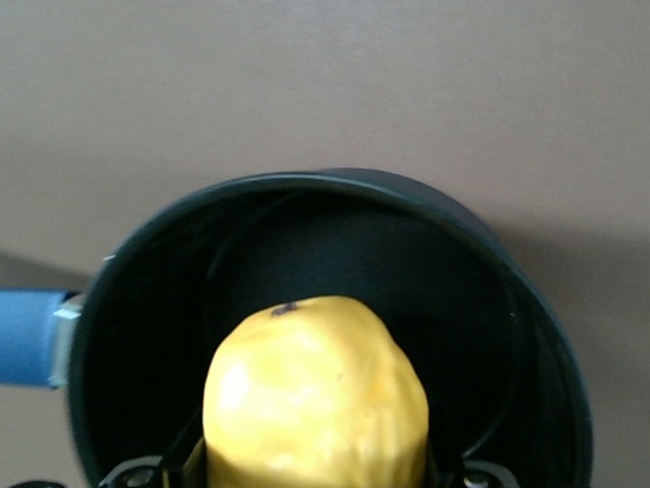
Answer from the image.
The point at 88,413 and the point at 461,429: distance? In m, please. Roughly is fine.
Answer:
approximately 0.16 m
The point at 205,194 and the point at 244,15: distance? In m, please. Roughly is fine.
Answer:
approximately 0.11 m
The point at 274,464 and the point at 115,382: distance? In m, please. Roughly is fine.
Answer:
approximately 0.11 m
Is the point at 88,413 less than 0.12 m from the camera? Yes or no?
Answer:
no
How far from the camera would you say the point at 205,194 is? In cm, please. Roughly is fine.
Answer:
approximately 16 cm
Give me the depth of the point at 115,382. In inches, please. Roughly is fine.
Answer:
approximately 8 in
